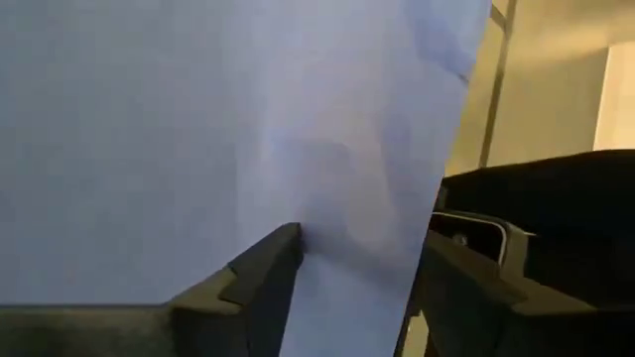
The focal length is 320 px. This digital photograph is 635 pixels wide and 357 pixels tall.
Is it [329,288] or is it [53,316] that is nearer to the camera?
[53,316]

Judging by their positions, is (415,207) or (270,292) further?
(415,207)

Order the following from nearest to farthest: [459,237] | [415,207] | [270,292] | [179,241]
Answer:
1. [270,292]
2. [415,207]
3. [179,241]
4. [459,237]

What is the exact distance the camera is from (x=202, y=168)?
0.118 meters

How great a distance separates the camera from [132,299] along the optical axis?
4.31 inches

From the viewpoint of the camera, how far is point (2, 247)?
93 millimetres

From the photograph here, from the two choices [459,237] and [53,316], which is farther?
[459,237]

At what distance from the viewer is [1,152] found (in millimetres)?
92

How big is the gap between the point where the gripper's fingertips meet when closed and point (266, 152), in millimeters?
42

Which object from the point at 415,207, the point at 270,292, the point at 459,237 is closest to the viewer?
the point at 270,292

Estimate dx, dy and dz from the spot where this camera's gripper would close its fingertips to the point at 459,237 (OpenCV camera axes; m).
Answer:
(0.061, 0.009, 0.054)

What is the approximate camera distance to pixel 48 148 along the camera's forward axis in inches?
3.70

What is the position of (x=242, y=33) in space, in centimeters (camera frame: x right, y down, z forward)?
(-2.8, -5.4, 11.5)

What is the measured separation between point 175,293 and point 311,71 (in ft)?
0.306

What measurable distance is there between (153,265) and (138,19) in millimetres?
84

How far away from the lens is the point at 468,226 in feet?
0.536

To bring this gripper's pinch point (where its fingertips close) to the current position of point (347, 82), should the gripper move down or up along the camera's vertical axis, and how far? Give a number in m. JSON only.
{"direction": "up", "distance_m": 0.050}

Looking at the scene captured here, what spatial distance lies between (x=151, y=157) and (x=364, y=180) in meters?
0.072

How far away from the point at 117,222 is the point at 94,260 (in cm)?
1.3

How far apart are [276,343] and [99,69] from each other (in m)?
0.098

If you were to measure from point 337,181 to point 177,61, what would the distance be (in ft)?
0.230

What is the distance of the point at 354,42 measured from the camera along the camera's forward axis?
0.100m

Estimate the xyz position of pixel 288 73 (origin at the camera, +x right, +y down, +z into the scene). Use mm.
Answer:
(-11, -38, 112)

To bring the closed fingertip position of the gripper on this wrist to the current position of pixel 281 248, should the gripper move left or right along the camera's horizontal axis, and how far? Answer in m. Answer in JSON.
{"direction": "left", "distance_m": 0.020}

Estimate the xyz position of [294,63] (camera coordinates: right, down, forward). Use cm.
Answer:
(-0.9, -4.1, 11.1)

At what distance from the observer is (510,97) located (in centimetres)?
126.6

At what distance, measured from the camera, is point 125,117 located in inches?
4.09
